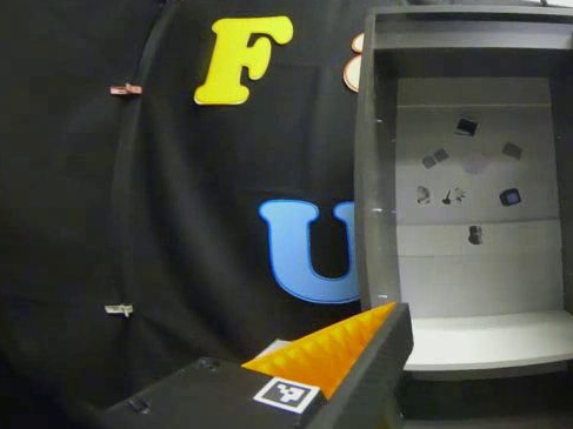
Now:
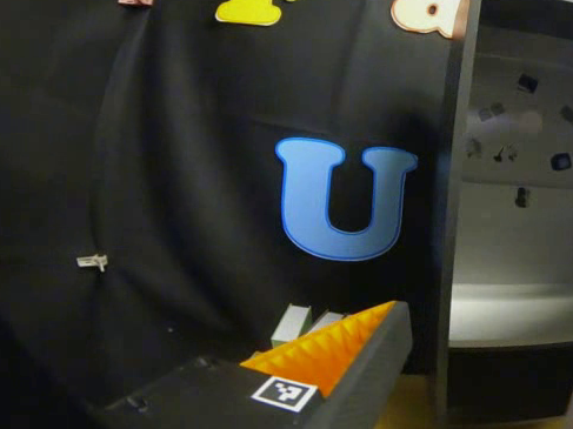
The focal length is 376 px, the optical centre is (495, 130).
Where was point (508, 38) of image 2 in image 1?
[444, 86]
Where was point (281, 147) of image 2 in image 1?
[264, 209]
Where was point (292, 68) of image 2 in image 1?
[265, 139]
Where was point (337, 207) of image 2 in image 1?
[317, 257]
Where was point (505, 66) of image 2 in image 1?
[444, 114]
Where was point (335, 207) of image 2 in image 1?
[316, 257]
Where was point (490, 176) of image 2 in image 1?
[441, 219]
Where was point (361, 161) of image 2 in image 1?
[334, 216]
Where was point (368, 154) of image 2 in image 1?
[339, 209]
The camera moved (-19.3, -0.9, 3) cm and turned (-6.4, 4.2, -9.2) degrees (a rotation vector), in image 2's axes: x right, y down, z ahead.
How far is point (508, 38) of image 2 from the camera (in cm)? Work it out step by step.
Same point in image 1: (444, 86)
Lens distortion: too large to triangulate
Depth by eye ≈ 79.9 cm
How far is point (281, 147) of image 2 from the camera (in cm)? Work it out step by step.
Same point in image 1: (264, 209)
Lens distortion: too large to triangulate
Depth by eye ≈ 77.1 cm
